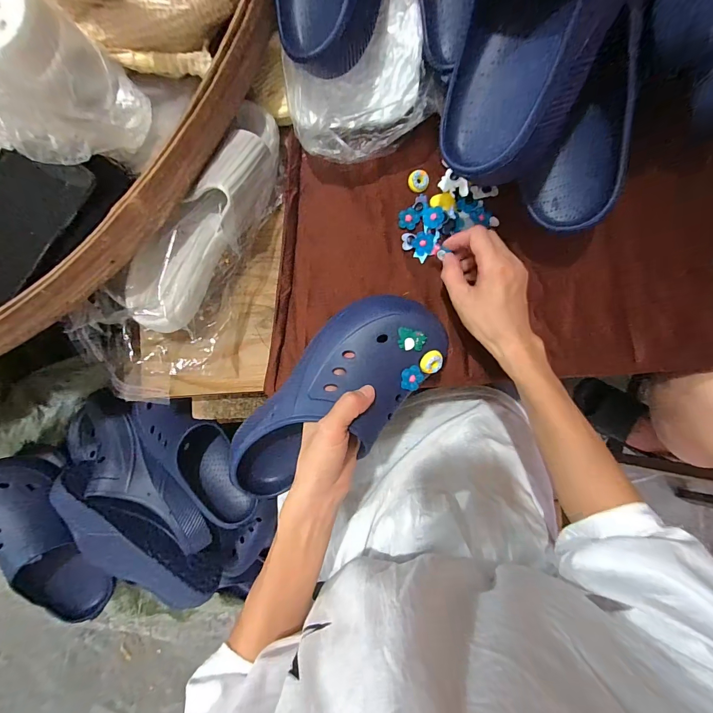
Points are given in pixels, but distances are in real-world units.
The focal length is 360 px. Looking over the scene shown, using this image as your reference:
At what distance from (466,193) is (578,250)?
0.479 ft

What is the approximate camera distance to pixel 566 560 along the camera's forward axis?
0.34m

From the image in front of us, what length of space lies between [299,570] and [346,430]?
0.13 meters

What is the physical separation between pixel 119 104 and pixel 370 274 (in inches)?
11.79

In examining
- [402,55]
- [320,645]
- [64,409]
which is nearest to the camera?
[320,645]

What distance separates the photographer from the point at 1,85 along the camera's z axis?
0.28m

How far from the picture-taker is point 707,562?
0.28 m

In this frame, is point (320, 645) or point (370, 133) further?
point (370, 133)

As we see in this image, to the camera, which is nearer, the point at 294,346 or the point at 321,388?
the point at 321,388

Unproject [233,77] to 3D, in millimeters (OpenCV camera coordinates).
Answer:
(-114, -260, 333)

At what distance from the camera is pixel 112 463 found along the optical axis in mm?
554

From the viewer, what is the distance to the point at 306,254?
428mm

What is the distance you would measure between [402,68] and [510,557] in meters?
0.53

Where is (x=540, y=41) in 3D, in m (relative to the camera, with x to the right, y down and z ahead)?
(0.146, -0.250, 0.285)

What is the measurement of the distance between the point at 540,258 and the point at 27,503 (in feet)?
2.67

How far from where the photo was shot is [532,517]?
1.454ft

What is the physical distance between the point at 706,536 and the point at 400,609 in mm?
1381

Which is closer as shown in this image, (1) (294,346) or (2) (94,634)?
(1) (294,346)

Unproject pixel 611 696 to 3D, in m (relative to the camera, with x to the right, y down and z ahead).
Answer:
(0.146, 0.195, 0.206)

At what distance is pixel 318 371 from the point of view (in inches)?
13.08

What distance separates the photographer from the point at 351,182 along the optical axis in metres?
0.44

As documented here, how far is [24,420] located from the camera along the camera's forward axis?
29.16 inches

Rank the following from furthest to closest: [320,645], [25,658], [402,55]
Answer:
1. [25,658]
2. [402,55]
3. [320,645]
